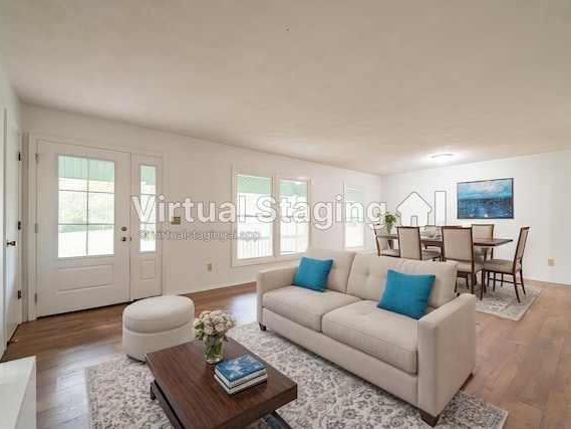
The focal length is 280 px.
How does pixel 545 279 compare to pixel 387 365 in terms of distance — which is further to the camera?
pixel 545 279

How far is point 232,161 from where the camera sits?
485 cm

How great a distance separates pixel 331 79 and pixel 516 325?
330cm

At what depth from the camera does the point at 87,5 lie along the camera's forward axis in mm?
1690

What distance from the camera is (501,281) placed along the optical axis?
179 inches

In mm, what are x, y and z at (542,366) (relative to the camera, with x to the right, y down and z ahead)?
(2093, 1232, 2226)

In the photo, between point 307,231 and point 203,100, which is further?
point 307,231

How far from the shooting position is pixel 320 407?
5.80 ft

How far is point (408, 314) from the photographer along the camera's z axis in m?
2.07

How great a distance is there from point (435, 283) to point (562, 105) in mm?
2660

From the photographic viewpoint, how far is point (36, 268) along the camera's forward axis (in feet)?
10.7

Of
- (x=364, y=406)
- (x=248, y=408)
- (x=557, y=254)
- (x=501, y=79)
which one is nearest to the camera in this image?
(x=248, y=408)

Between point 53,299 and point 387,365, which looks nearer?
point 387,365

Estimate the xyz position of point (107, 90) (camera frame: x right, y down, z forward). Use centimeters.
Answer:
(-176, -123, 281)

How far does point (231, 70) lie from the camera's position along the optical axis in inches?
94.8

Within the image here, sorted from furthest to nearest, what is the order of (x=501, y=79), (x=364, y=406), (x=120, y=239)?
(x=120, y=239) → (x=501, y=79) → (x=364, y=406)

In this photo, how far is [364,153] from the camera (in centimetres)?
523

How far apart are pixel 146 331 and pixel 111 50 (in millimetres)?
2185

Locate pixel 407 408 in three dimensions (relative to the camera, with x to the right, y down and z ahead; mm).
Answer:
(775, 1221, 1744)

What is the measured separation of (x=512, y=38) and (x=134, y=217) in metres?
4.31

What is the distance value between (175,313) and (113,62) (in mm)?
2119

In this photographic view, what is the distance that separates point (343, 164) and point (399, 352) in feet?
16.7

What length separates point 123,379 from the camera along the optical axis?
6.88 ft
